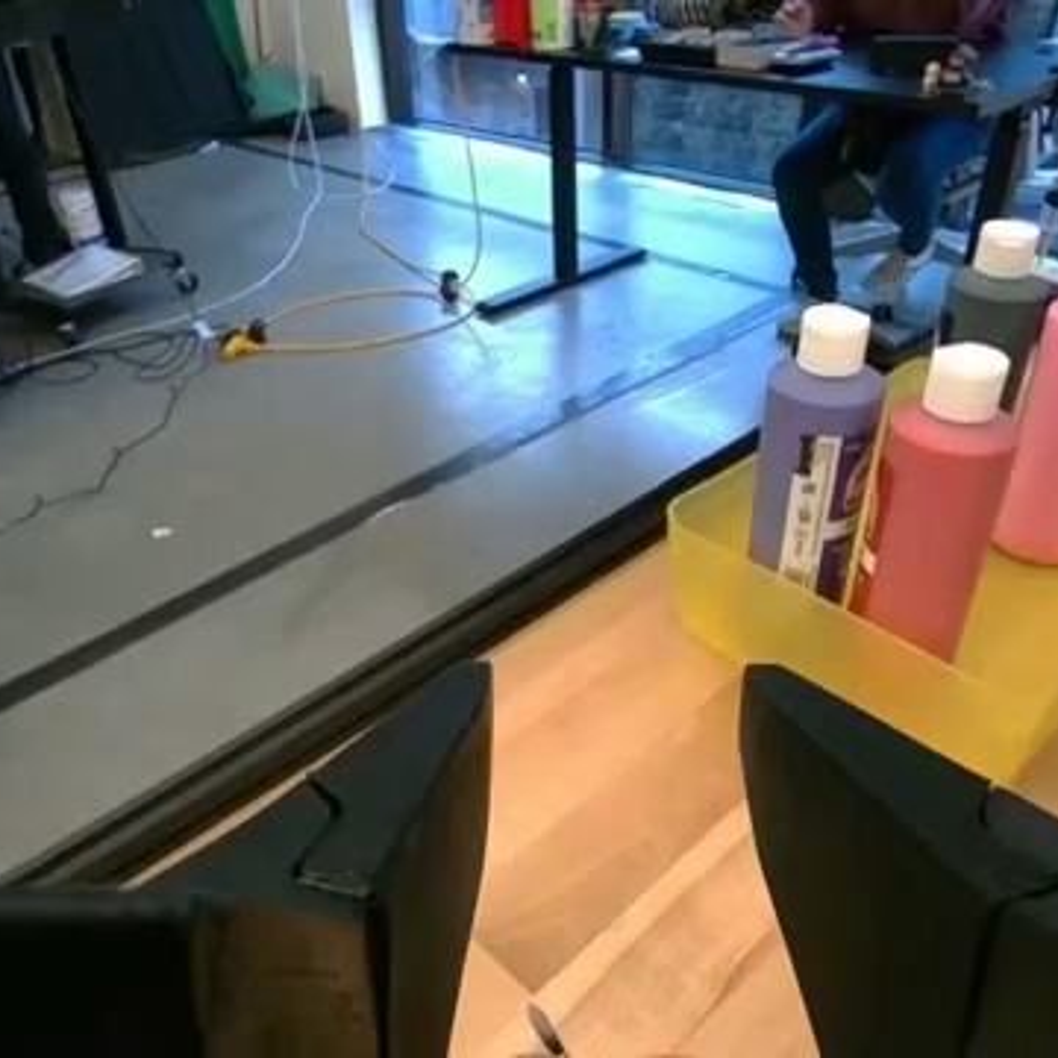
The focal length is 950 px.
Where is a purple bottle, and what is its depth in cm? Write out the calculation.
Position in the image: (821, 386)
Opposite edges: (762, 438), (869, 459)
Span in the image = sqrt((869 - 762)**2 + (459 - 438)**2) = 109 px
Physical span ~ 4.5 cm
Depth = focal length * physical span / span in the image = 950 * 4.5 / 109 = 39.2 cm
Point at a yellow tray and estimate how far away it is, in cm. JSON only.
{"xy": [1056, 621], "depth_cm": 47.9}
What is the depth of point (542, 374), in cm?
265.7
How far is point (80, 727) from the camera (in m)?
1.61
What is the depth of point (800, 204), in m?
2.73
